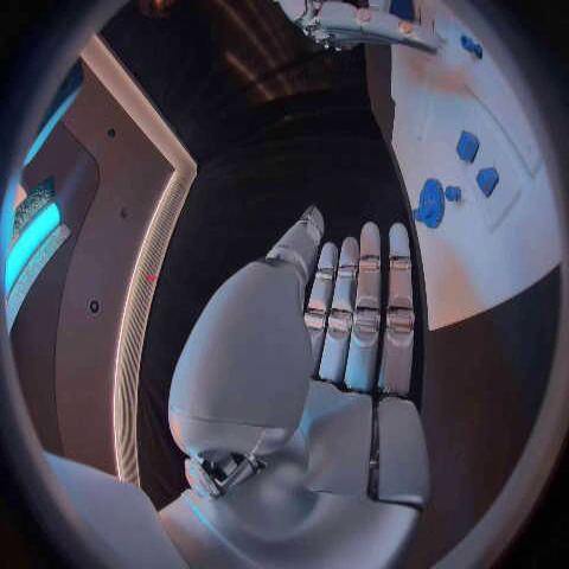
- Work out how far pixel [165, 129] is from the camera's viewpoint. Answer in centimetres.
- around 121.3 centimetres
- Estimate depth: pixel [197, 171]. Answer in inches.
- around 65.8 inches
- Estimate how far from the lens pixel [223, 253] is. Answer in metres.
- around 1.032 metres
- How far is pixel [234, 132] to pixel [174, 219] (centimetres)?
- around 102.7 centimetres
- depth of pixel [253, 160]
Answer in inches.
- around 44.5 inches
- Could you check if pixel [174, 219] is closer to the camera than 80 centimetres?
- nope
